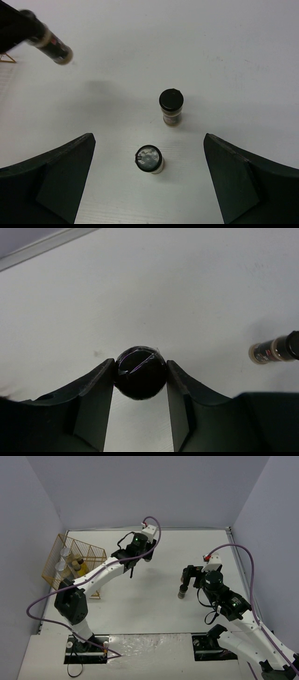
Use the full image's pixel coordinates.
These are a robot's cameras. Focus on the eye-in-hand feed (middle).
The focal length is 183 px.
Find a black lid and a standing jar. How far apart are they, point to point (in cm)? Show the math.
Black lid: at (140, 374), depth ≈ 13.6 cm
Standing jar: at (269, 352), depth ≈ 28.5 cm
Offset in the image plane ≈ 19.7 cm
Depth offset = 28.5 − 13.6 = 14.9 cm
Total distance = √(offset in the image plane² + depth offset²) = √(19.7² + 14.9²) = 24.7 cm
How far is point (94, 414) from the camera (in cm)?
9.1
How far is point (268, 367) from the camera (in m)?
0.337
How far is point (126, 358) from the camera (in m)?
0.138
